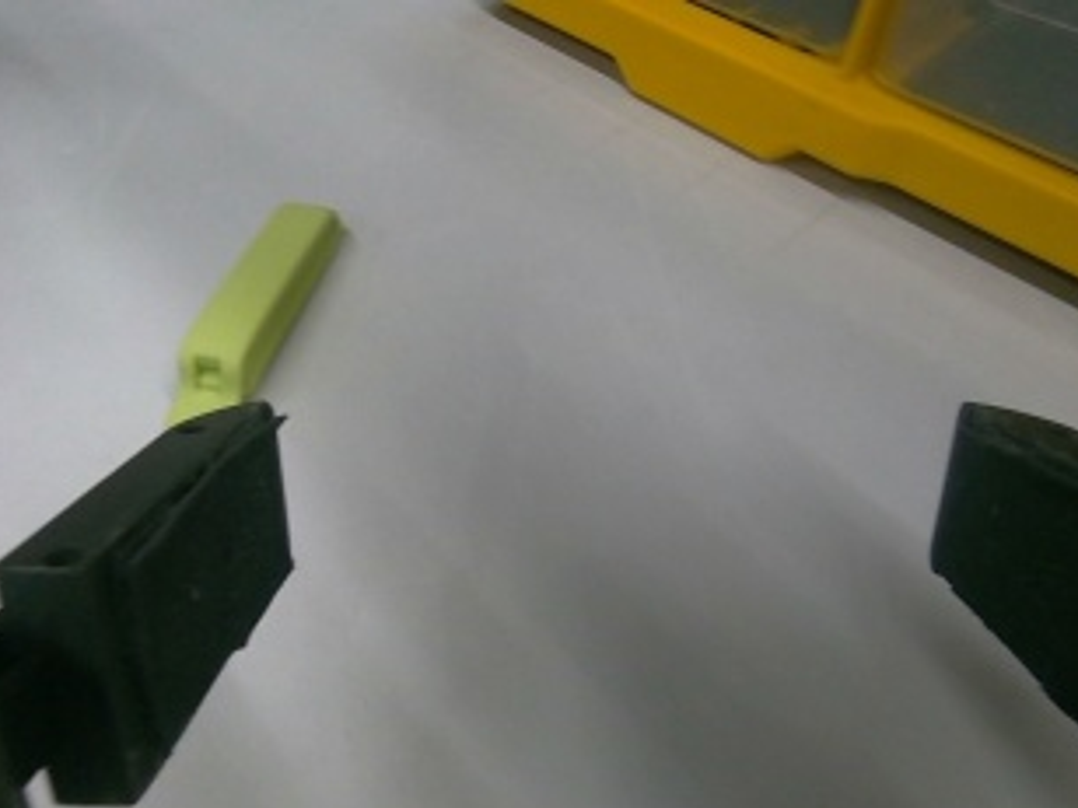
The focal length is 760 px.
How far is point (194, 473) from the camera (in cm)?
7.4
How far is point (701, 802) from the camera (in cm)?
11.0
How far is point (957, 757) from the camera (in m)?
0.116
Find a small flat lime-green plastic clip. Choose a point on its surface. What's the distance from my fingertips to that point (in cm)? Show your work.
Where the fingertips would meet: pixel (608, 463), depth ≈ 11.2 cm
Small flat lime-green plastic clip: pixel (253, 302), depth ≈ 15.4 cm
Forward = object depth - fingertip depth = 15.4 - 11.2 = 4.2 cm
Right of the fingertips ≈ -6.9 cm
Down from the fingertips ≈ -3.0 cm
Straight-line distance = √(forward² + right² + down²) = √(4.2² + (-6.9)² + (-3.0)²) = 8.6 cm
